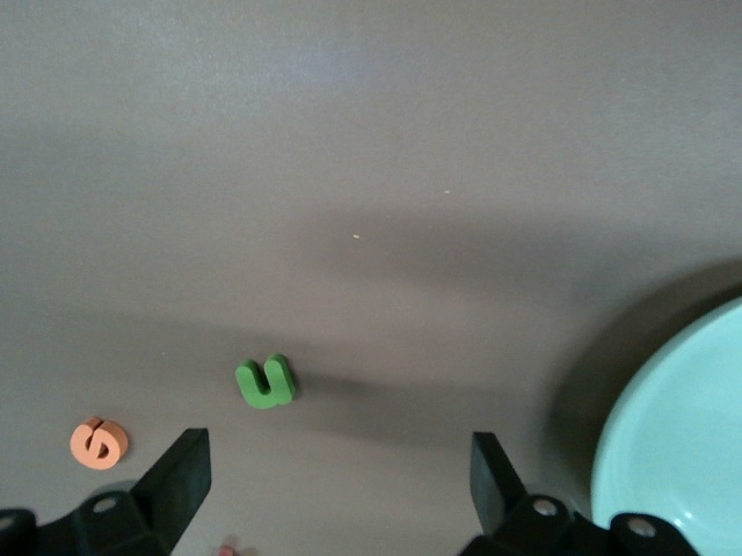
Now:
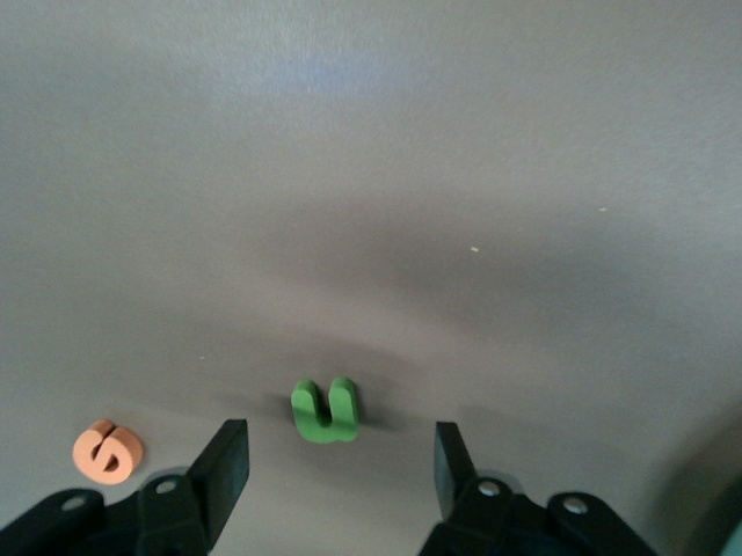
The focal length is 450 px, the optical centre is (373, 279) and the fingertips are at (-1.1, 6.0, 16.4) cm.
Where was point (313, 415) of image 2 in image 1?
[255, 386]
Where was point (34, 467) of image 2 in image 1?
[40, 463]
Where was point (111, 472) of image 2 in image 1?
[103, 458]
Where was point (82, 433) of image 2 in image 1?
[76, 428]
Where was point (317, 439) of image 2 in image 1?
[261, 405]
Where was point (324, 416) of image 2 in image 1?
[264, 386]
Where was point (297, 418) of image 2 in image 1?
[243, 390]
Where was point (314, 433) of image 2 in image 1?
[258, 401]
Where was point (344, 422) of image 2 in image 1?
[281, 388]
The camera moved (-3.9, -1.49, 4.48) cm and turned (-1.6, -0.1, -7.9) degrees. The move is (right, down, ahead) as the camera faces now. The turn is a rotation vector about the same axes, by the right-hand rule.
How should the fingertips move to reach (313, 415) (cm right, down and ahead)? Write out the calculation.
Same point in image 1: (255, 386)
Lens distortion: small
Corrected for the turn = (255, 386) rotated by (1.6, 0.1, 7.9) degrees = (244, 356)
Shift in x = 244 - 313 = -69 px
Pixels from centre = 244 - 373 = -129 px
Depth = (focal length * move right - pixels from centre * move ahead) / shift = (450 * (-3.9) - (-129) * 4.48) / (-69) = (-1755 - (-577.92)) / (-69) = -1177.08 / (-69) = 17.1 cm
Right of the camera = (x - centre x) * depth / focal length = (313 - 373) * 17.1 / 450 = -2.3 cm
Down from the camera = (y - centre y) * depth / focal length = (415 - 279) * 17.1 / 450 = 5.2 cm
Offset = (right, down, depth) - fingertips = (-2.3, 5.2, 17.1) - (-1.1, 6.0, 16.4) = (-1.2, -0.8, 0.7) cm
Is that point where the fingertips would close? maybe
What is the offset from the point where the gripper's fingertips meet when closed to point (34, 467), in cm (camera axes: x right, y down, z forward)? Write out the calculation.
Same point in image 1: (40, 463)
Lens distortion: small
Corrected for the turn = (40, 463) rotated by (1.6, 0.1, 7.9) degrees = (23, 402)
Shift in y = 402 - 467 = -65 px
Pixels from centre = 402 - 279 = 123 px
Depth = (focal length * move down - pixels from centre * move ahead) / shift = (450 * (-1.49) - 123 * 4.48) / (-65) = (-670.5 - 551.04) / (-65) = -1221.54 / (-65) = 18.8 cm
Right of the camera ≈ -14.4 cm
Down from the camera ≈ 7.9 cm
Offset = (right, down, depth) - fingertips = (-14.4, 7.9, 18.8) - (-1.1, 6.0, 16.4) = (-13.3, 1.9, 2.4) cm
Is that point where the fingertips would close? no
